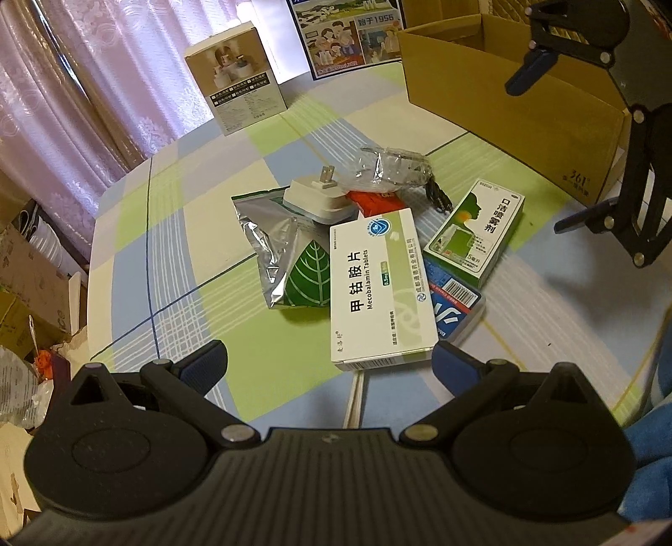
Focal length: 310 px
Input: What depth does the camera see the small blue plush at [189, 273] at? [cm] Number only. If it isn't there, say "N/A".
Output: N/A
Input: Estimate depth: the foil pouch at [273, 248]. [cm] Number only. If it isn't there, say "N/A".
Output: 29.6
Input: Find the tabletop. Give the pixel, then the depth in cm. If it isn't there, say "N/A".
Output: [176, 235], 40.3 centimetres
